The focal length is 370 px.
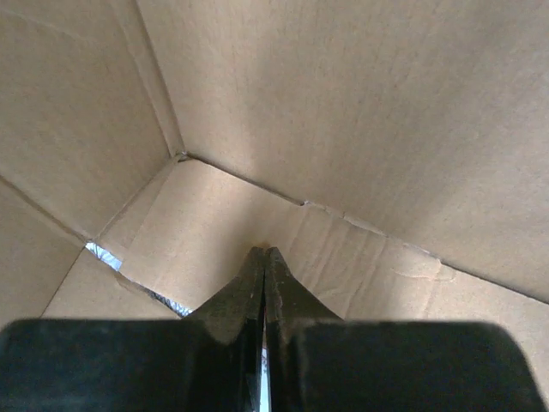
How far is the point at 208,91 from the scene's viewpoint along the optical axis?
13.7cm

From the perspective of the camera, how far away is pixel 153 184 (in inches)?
6.85

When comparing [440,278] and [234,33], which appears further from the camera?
[440,278]

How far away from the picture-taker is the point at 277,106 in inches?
5.01

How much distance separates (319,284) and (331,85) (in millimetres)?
81

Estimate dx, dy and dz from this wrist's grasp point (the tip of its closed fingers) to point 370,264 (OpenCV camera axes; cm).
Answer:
(4.4, 0.5, 0.7)

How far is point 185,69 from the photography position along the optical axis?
0.439 ft

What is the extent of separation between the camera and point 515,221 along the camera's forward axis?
122mm

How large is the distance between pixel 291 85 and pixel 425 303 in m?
0.10

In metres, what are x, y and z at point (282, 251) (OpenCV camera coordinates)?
(0.003, 0.019, 0.160)

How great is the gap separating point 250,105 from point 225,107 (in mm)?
13

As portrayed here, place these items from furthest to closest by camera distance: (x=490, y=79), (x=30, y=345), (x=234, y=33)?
(x=234, y=33) → (x=490, y=79) → (x=30, y=345)

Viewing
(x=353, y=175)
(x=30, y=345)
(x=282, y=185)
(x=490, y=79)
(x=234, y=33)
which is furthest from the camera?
(x=282, y=185)

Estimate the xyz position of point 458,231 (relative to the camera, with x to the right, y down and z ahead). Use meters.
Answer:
(0.068, 0.009, 0.138)

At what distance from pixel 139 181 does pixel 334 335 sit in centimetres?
15.5

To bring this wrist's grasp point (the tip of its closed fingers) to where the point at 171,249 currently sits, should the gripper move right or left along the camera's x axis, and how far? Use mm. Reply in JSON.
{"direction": "left", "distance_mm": 41}

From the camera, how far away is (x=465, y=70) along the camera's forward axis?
90 millimetres

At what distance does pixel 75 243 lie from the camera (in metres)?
0.16

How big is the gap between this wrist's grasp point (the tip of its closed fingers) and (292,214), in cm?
2.6

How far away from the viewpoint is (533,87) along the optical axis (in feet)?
0.29

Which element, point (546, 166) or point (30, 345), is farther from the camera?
point (546, 166)

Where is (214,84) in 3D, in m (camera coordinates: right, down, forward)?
(-0.022, -0.043, 0.133)

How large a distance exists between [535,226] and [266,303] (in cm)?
9.2

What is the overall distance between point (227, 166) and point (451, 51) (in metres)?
0.11

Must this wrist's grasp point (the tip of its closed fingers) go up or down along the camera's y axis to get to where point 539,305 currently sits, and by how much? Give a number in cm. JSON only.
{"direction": "down", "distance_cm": 2.0}

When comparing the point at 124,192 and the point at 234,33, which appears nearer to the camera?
the point at 234,33

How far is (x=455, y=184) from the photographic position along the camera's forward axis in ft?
0.40
